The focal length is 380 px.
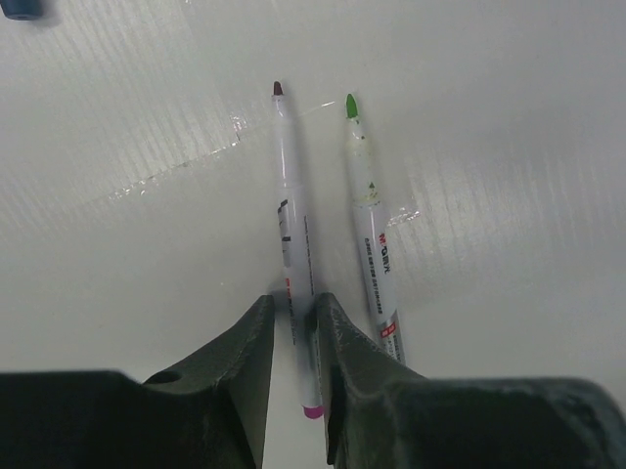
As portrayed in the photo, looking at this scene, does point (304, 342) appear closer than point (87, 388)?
No

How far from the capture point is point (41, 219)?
0.138 m

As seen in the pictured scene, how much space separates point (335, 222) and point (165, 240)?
0.208ft

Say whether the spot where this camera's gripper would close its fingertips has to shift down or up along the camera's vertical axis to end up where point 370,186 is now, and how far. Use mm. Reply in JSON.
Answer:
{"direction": "up", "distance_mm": 42}

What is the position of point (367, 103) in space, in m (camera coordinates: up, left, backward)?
(0.044, -0.016, -0.124)

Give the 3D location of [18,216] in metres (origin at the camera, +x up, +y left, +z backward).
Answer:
(0.008, 0.110, -0.138)

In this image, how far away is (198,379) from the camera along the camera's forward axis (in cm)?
7.1

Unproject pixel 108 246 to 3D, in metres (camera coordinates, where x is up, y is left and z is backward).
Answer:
(-0.003, 0.079, -0.141)

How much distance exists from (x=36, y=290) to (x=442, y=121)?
0.541 ft

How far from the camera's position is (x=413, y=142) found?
128 millimetres

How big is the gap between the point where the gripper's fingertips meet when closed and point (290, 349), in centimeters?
2.3

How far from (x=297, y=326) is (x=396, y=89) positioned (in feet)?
0.301

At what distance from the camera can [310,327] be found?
147 millimetres

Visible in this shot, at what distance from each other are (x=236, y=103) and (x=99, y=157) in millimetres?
52

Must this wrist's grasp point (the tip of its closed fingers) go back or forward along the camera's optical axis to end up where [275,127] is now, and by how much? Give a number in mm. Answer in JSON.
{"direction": "back", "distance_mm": 22}

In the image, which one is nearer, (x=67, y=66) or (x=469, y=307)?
(x=67, y=66)

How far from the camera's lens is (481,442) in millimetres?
31

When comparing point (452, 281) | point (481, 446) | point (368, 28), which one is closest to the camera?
point (481, 446)

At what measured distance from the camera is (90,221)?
138mm

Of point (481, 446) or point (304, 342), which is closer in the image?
point (481, 446)

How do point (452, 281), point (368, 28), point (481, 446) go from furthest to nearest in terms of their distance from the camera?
point (452, 281) > point (368, 28) > point (481, 446)

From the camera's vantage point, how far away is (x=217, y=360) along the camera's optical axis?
0.085 meters

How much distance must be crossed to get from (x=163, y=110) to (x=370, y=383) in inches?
4.61

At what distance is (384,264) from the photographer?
136mm

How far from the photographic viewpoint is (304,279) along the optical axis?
140mm

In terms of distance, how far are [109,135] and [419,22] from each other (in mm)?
107

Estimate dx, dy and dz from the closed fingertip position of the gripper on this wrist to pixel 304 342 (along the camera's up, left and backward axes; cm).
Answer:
(-1.6, -0.3, -0.1)
